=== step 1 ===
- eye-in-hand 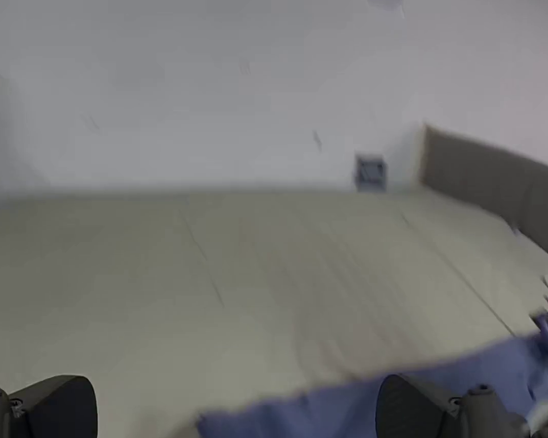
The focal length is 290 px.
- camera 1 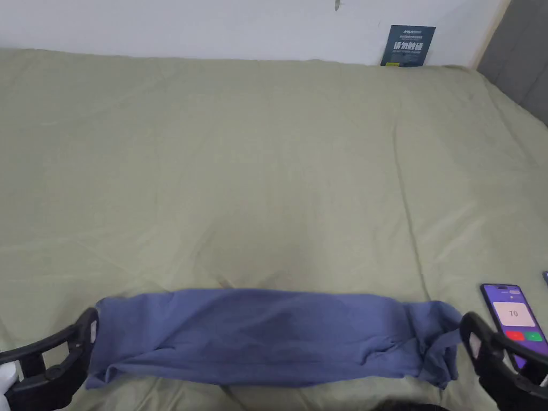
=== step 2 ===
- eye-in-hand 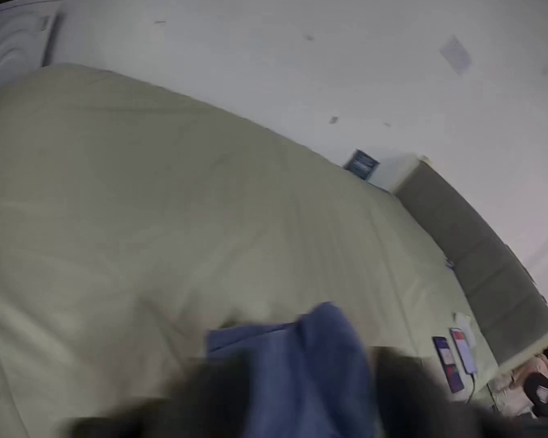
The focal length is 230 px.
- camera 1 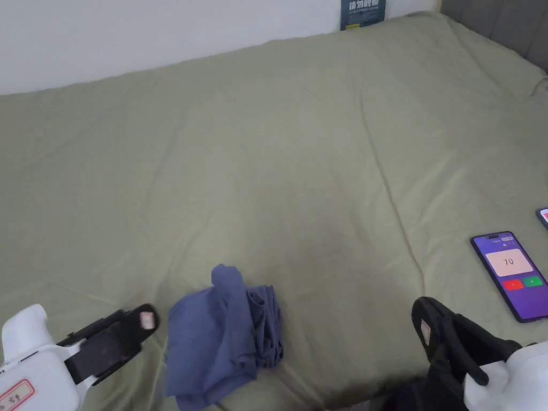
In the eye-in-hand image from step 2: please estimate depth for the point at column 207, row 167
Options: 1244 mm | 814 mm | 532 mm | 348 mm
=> 532 mm
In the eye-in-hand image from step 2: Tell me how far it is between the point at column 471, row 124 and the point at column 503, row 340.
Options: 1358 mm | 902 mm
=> 1358 mm
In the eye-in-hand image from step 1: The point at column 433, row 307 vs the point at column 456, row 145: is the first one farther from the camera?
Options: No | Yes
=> No
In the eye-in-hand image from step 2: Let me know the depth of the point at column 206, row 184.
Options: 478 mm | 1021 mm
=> 478 mm
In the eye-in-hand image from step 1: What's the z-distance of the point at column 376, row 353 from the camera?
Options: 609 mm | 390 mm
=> 390 mm
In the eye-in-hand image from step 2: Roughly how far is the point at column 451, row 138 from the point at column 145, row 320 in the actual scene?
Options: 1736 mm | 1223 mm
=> 1736 mm
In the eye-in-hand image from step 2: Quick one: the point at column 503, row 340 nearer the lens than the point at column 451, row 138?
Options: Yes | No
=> Yes
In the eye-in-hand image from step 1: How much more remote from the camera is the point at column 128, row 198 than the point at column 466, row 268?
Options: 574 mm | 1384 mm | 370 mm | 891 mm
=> 370 mm
